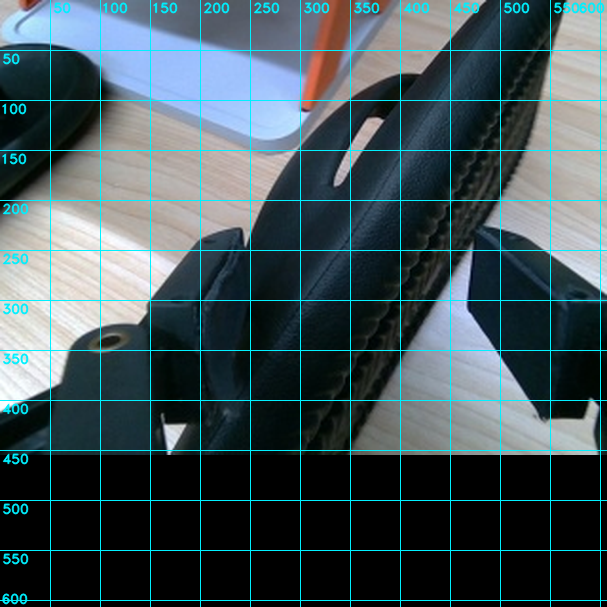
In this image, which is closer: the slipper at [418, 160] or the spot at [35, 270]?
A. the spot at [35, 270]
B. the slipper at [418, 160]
B
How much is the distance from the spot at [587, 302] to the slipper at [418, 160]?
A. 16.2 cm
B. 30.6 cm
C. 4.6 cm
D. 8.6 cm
C
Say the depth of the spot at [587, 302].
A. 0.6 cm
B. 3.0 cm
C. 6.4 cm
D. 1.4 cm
C
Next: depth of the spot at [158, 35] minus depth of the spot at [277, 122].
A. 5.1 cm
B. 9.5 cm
A
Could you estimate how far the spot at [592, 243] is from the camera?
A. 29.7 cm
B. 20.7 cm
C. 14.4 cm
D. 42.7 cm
B
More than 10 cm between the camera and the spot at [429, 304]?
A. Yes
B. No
A
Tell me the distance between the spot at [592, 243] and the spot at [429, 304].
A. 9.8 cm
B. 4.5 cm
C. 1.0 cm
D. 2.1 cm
A
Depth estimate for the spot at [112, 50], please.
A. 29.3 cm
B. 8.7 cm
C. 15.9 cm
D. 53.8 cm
A
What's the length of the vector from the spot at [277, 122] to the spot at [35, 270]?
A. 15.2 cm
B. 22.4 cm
A
